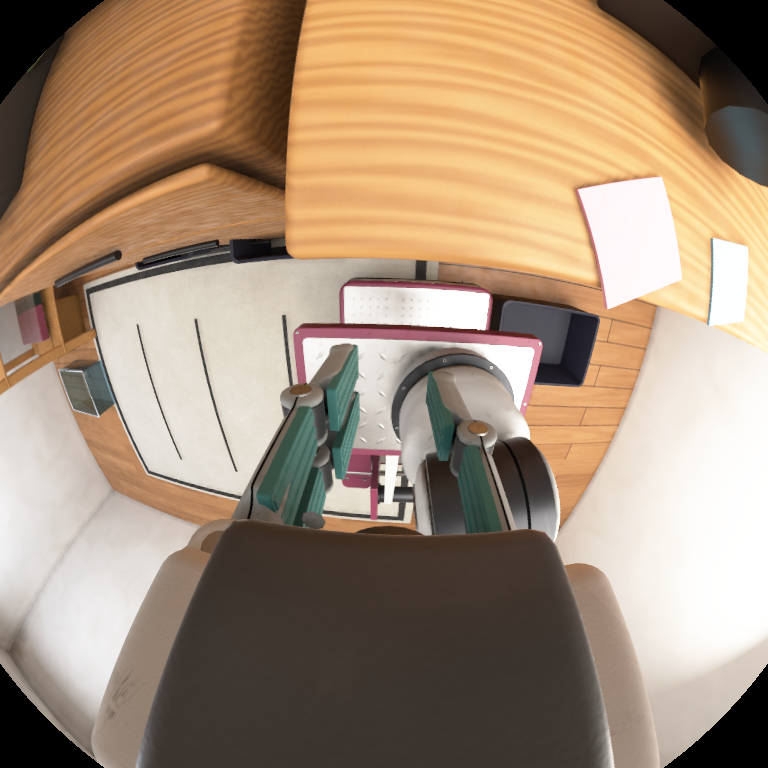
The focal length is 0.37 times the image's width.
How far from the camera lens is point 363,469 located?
1.073 m

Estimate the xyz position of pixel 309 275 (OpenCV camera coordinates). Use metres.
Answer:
(-0.318, -0.463, 1.135)

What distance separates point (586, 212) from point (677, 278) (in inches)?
4.07

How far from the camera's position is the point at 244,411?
1480 mm

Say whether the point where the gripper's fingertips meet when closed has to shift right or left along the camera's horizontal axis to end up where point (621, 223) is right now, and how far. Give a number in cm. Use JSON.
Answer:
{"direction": "right", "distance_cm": 14.7}

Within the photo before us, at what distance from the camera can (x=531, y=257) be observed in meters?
0.141

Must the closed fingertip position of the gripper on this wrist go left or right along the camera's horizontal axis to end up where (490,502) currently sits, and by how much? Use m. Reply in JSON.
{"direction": "right", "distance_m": 0.025}

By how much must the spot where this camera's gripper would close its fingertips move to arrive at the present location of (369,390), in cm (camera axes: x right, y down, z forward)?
(-2.4, 0.0, 26.9)

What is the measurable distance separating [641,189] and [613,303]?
8.8cm

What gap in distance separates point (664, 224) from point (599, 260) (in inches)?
3.02

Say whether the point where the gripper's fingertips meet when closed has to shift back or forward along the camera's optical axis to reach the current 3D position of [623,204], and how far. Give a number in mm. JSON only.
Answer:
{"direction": "back", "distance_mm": 22}

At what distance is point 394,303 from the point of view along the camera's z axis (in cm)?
94.2

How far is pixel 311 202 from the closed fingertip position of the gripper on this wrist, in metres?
0.120

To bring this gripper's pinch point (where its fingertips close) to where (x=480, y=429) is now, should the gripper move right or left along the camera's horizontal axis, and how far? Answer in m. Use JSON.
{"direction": "right", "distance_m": 0.030}

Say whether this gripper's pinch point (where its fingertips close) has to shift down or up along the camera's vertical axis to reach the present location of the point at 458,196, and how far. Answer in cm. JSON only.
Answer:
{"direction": "up", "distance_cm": 11.1}

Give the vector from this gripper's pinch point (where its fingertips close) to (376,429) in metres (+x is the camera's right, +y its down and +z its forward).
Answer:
(-0.015, 0.060, 0.298)

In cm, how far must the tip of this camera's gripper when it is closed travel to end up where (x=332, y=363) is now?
3.5

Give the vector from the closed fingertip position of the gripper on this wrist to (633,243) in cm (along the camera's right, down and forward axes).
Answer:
(16.0, -10.1, -1.1)

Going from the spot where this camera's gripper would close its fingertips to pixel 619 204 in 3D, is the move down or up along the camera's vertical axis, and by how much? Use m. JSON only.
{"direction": "up", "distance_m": 0.122}

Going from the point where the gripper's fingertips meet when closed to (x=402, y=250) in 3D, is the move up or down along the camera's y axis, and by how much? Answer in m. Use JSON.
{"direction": "up", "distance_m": 0.083}
